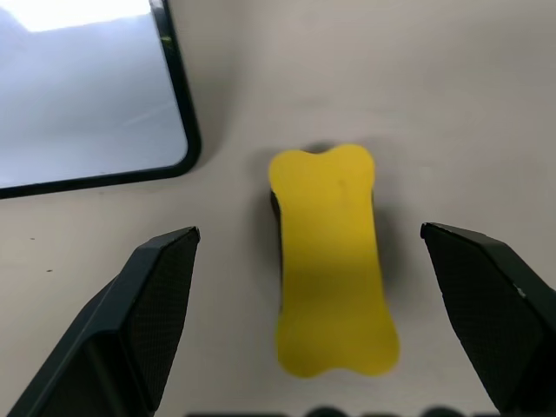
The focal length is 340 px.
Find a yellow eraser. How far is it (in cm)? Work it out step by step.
Location: (334, 323)
Edge pixels: (329, 150), (338, 368)
Apparent size = √((338 - 329)² + (368 - 150)²) = 218 px
Physical size ≈ 6.7 cm
Distance from the camera = focal length · physical size / apparent size = 340 · 6.7 / 218 = 10.4 cm
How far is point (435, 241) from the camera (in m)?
0.095
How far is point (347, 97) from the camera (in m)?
0.129
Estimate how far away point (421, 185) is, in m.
0.125
